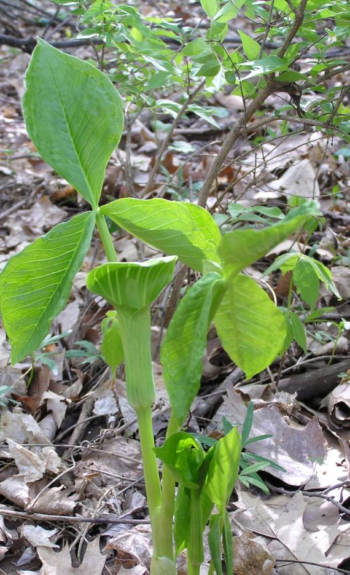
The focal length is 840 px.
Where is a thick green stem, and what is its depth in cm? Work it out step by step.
Pixel: (143, 411)
Edge pixels: (128, 308), (165, 573)
Span in the image = sqrt((165 - 128)**2 + (573 - 308)**2) = 268 px
True span ~ 17.3 cm
Depth = focal length * true span / span in the image = 840 * 17.3 / 268 = 54.2 cm
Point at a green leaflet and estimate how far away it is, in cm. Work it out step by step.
Pixel: (72, 118)
Edge pixels: (45, 42), (96, 206)
Span in the image = sqrt((96 - 45)**2 + (206 - 42)**2) = 172 px
True span ~ 10.8 cm
Depth = focal length * true span / span in the image = 840 * 10.8 / 172 = 52.7 cm
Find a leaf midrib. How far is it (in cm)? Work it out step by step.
Pixel: (72, 139)
Edge pixels: (47, 61), (94, 208)
Span in the image = sqrt((94 - 47)**2 + (208 - 61)**2) = 154 px
True span ~ 9.8 cm
Depth = focal length * true span / span in the image = 840 * 9.8 / 154 = 53.5 cm
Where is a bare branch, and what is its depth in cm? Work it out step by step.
Pixel: (169, 138)
Edge pixels: (142, 195), (202, 80)
Span in the image = sqrt((202 - 142)**2 + (195 - 80)**2) = 130 px
True span ~ 14.2 cm
Depth = focal length * true span / span in the image = 840 * 14.2 / 130 = 91.8 cm
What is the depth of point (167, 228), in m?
0.506
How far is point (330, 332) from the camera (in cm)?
93.9
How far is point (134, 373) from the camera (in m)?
0.536
